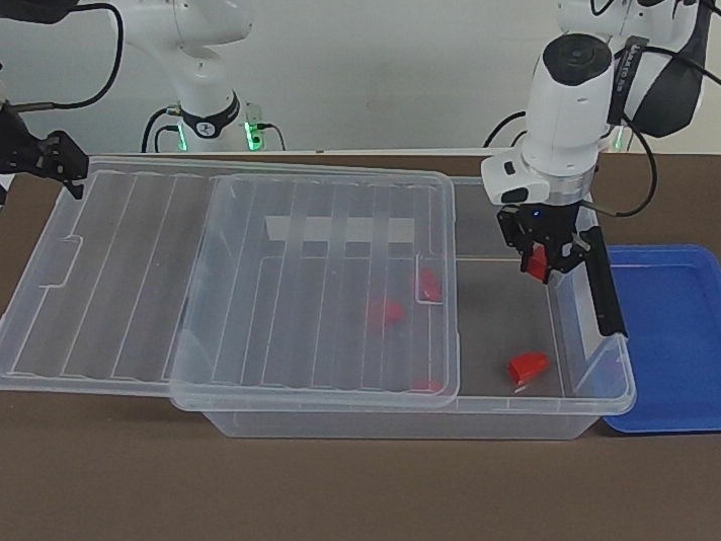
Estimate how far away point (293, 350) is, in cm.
78.6
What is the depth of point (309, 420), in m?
0.918
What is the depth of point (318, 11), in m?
1.663
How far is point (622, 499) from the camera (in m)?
0.861
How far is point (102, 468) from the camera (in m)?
0.875
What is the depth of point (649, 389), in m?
0.953
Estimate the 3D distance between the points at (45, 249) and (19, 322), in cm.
11.5
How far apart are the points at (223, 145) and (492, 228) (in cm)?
60.6
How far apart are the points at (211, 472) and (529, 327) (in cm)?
53.3
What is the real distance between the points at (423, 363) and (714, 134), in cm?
171.8
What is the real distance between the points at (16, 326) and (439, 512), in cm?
60.2
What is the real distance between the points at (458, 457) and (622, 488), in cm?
23.2
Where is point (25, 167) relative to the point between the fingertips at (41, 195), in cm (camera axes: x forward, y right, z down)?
-7.6, 2.8, -2.1
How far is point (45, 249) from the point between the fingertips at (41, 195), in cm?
12.1
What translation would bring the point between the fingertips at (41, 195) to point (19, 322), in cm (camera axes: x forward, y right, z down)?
2.7, -4.3, 15.9
